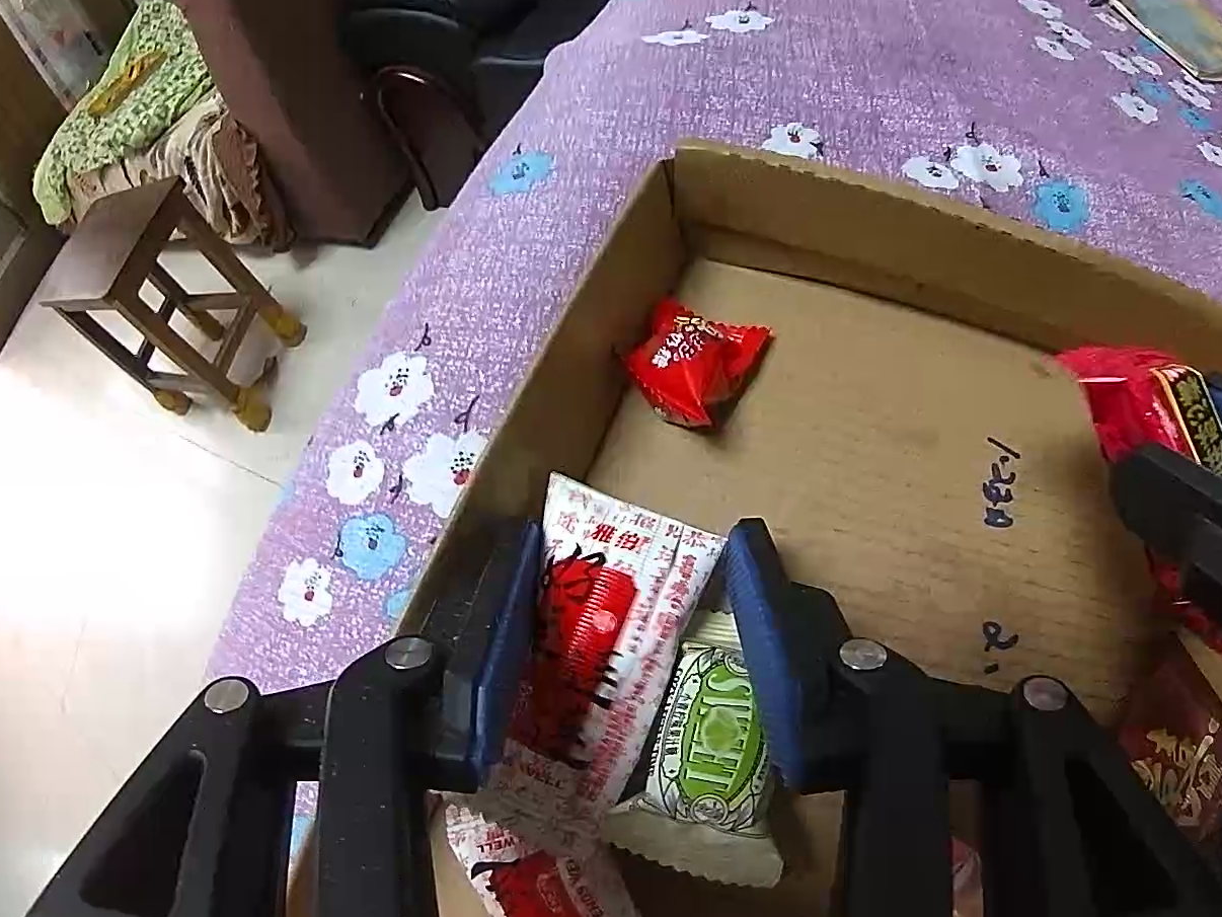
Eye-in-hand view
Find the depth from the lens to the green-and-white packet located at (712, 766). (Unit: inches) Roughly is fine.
4
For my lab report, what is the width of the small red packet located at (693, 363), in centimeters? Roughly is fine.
3
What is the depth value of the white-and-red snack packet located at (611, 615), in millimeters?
108
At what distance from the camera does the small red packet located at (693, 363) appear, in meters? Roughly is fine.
0.14
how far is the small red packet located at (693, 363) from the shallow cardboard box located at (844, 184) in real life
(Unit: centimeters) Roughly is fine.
6
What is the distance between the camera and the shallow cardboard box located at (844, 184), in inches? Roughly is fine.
5
